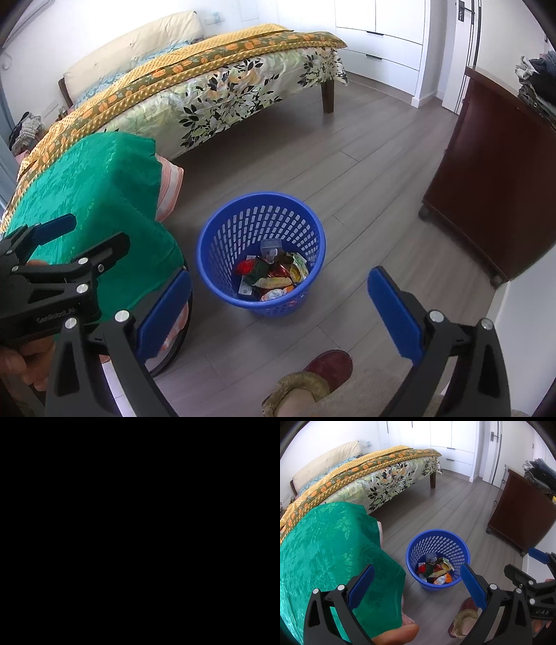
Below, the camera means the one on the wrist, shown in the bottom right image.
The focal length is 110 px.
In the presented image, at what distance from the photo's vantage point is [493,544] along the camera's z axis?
2.249ft

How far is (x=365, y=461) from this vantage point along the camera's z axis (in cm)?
75.6

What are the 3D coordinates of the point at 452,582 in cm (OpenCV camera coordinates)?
(12.1, 15.9, 32.6)

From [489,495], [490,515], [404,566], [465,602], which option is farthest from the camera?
[489,495]

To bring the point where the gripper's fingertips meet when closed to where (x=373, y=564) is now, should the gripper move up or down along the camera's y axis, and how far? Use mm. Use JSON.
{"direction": "down", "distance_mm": 22}

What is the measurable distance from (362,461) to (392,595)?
1.15 metres

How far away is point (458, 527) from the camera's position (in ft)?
2.64

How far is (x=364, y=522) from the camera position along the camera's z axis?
259mm

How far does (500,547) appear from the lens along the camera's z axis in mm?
660

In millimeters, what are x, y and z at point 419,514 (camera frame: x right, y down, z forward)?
(17, -199, 920)

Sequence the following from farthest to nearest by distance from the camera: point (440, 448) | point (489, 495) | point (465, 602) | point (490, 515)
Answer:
1. point (440, 448)
2. point (489, 495)
3. point (490, 515)
4. point (465, 602)

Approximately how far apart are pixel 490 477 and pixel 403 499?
160.6 cm

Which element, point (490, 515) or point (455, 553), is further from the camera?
point (490, 515)

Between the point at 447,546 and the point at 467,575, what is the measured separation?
43.9 cm

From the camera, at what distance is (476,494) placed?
3.728 feet

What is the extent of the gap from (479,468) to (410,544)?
197.0cm

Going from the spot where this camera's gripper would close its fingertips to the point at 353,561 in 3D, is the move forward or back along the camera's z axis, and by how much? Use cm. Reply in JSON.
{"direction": "forward", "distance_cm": 2.4}

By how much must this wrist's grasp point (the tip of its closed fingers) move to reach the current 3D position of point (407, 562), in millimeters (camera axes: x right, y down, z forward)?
(-36, 62, 243)

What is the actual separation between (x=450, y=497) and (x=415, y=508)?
1.461ft

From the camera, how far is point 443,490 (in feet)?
3.87

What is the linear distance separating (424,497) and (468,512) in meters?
0.49

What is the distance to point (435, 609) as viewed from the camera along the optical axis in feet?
1.54

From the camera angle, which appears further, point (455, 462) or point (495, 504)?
point (455, 462)

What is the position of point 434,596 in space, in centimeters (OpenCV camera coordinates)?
(9.0, 33.6, 51.5)

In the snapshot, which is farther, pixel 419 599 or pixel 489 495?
pixel 489 495

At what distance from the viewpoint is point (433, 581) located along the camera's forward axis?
515 millimetres

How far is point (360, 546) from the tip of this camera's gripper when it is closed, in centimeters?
12.2
